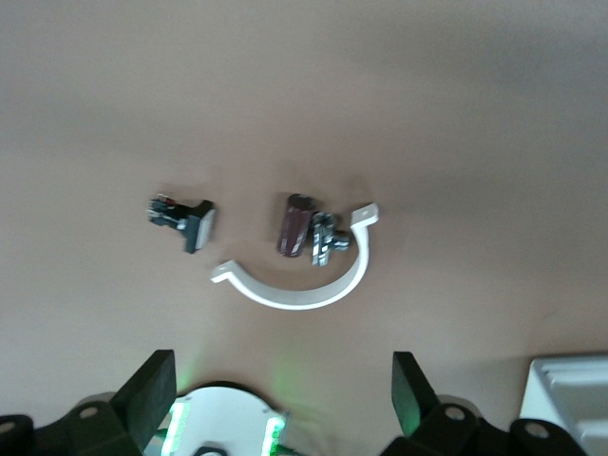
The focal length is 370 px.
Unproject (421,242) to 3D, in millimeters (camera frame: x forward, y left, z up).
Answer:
(391, -122, -11)

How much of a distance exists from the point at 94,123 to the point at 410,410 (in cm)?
35.6

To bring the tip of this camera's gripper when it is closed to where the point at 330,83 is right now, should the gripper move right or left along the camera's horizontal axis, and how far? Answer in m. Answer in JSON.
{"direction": "right", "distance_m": 0.030}

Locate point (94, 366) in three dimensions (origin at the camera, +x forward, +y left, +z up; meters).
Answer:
(0.569, 0.331, -0.209)

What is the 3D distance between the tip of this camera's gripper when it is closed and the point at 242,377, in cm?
43.5

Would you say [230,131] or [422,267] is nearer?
[230,131]

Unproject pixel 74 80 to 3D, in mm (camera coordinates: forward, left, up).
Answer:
(318, 202, 132)

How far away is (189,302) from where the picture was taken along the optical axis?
0.470 metres

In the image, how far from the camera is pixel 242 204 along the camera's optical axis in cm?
38.0

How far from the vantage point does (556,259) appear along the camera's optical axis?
0.392m

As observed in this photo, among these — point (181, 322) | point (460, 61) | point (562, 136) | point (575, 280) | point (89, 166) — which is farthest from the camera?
point (181, 322)

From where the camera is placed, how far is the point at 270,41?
29.0 centimetres

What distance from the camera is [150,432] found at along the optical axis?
0.418ft

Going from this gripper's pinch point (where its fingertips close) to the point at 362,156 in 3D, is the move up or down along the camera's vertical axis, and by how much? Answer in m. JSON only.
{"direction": "up", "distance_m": 0.132}

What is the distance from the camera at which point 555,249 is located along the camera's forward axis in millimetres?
384

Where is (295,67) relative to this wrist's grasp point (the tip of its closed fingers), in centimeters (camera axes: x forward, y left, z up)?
(13.6, -0.1, 19.6)

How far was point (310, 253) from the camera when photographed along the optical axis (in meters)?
0.410

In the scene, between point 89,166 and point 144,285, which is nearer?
point 89,166

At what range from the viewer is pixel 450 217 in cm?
37.1

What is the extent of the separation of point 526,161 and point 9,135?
0.487 metres

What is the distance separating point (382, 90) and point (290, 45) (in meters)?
0.083

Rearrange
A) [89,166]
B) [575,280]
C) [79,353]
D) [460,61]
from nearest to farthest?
[460,61] < [89,166] < [575,280] < [79,353]

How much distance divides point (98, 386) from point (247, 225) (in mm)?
435

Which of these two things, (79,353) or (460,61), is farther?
(79,353)

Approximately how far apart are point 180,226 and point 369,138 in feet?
0.667

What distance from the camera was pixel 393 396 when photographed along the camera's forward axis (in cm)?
15.0

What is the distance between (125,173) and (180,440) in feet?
1.318
